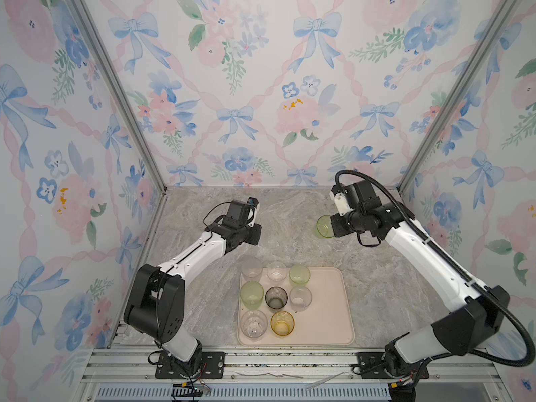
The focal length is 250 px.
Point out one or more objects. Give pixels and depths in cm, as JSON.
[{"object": "grey smoked plastic cup", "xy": [276, 297], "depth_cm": 87.8}]
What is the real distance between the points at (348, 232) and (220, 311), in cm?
50.7
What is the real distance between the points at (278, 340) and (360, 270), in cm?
41.0
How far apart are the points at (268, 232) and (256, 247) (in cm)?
9.1
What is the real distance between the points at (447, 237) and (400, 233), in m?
0.63
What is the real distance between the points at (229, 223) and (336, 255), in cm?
51.0
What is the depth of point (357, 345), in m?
0.80
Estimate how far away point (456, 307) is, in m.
0.44
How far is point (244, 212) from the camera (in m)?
0.72
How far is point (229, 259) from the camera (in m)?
1.00
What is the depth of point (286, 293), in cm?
82.1
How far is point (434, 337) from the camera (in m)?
0.49
